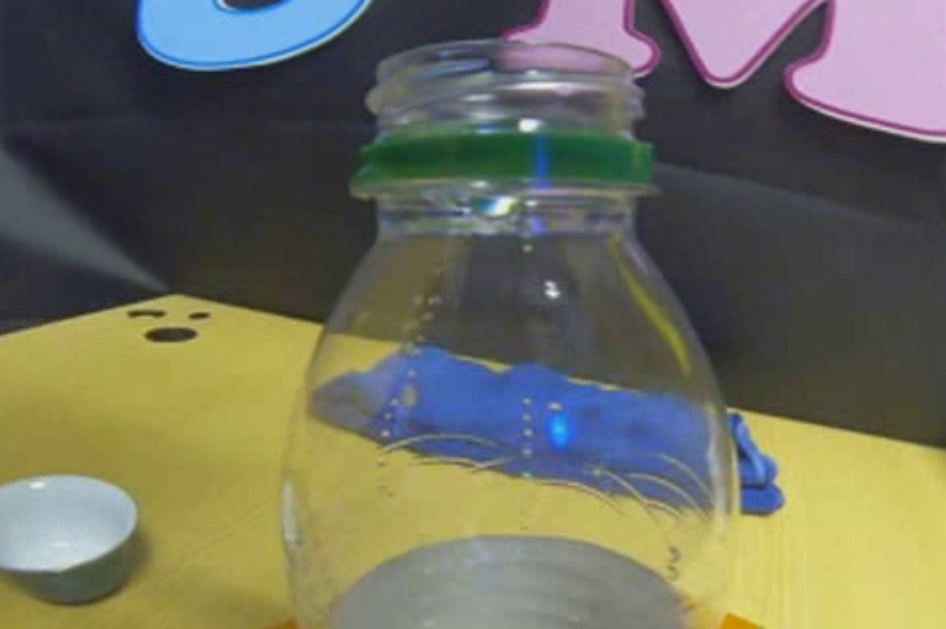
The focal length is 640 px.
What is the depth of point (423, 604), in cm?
7.8
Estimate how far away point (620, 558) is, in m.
0.077
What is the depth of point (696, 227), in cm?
52.6
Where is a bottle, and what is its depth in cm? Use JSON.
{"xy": [508, 454], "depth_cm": 7.3}
